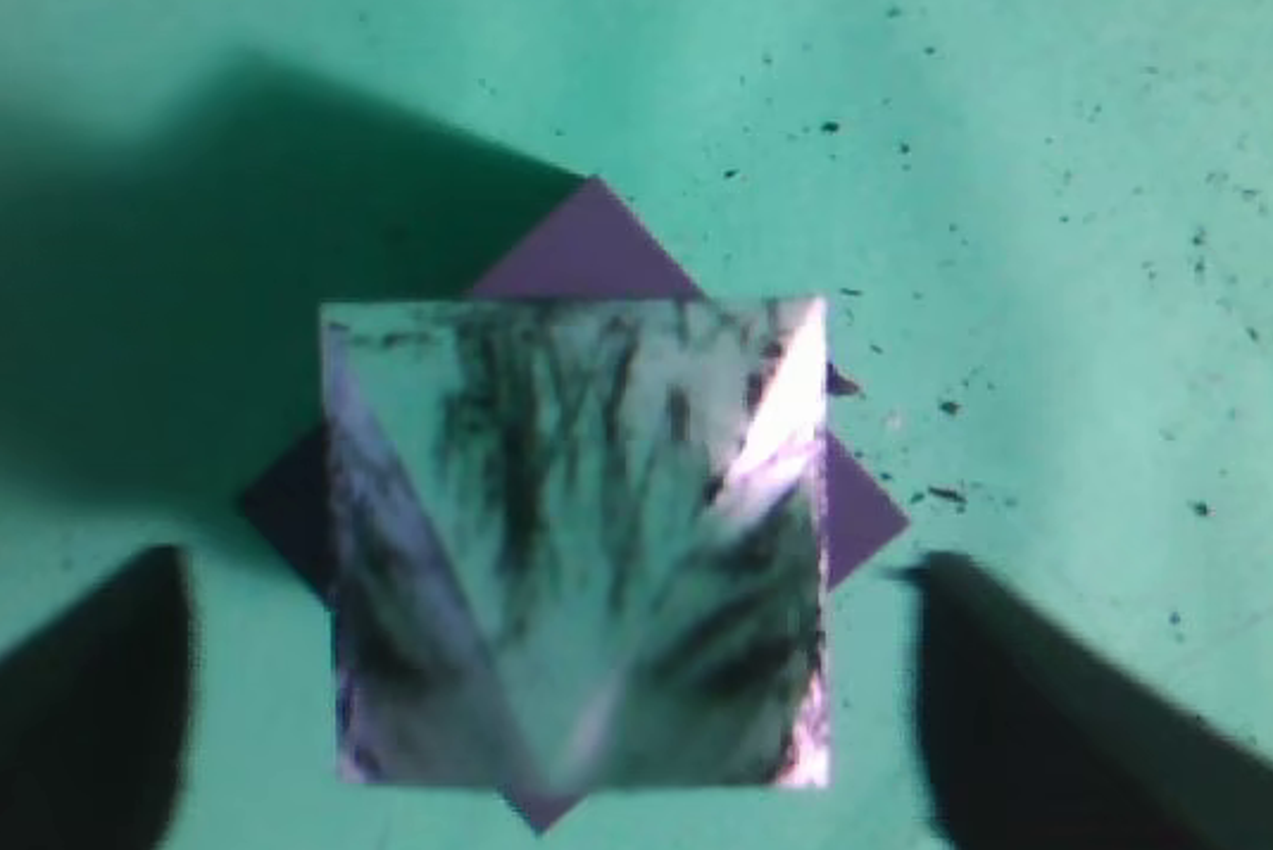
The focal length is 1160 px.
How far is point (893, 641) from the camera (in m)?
0.208
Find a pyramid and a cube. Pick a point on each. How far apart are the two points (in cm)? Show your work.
Pyramid: pixel (574, 541), depth ~ 11.8 cm
Cube: pixel (588, 246), depth ~ 15.8 cm
Offset in the image plane ~ 3.1 cm
Depth offset = 15.8 - 11.8 = 4.0 cm
Total distance = sqrt(offset in the image plane**2 + depth offset**2) = sqrt(3.1**2 + 4.0**2) = 5.1 cm
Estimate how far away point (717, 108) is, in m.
0.210
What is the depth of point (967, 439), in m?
0.210
